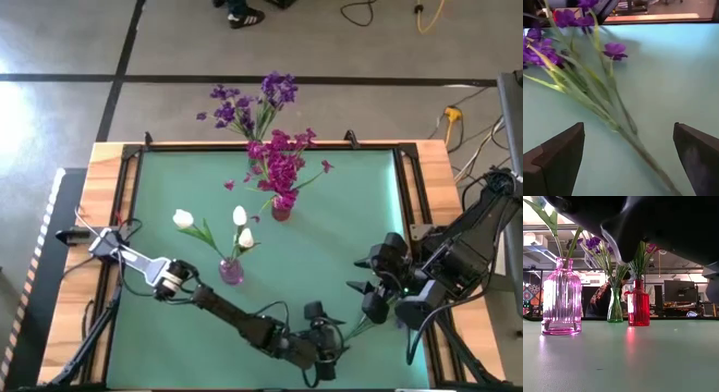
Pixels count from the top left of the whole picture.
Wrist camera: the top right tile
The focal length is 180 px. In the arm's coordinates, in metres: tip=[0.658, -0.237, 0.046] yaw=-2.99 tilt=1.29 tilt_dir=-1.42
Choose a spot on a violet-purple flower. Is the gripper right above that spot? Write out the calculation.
Violet-purple flower: pixel (556, 57)
Where the gripper would land: (629, 166)
Offset right in the image ≈ -0.082 m
Offset up in the image ≈ 0.128 m
Image right, in the arm's axes = (cos(yaw), sin(yaw)) = (cos(-2.99), sin(-2.99)) = (-0.989, -0.151)
Image up, in the arm's axes = (-sin(yaw), cos(yaw)) = (0.151, -0.989)
Move = offset right * image right + offset up * image up = -0.082 * (-0.989, -0.151) + 0.128 * (0.151, -0.989) = (0.100, -0.114) m
New position = tip + move = (0.658, -0.237) + (0.100, -0.114) = (0.758, -0.351) m
Distance to move = sqrt(0.100^2 + (-0.114)^2) = 0.152 m
Lined up (within 0.02 m)? 0.152 >= 0.02, so no
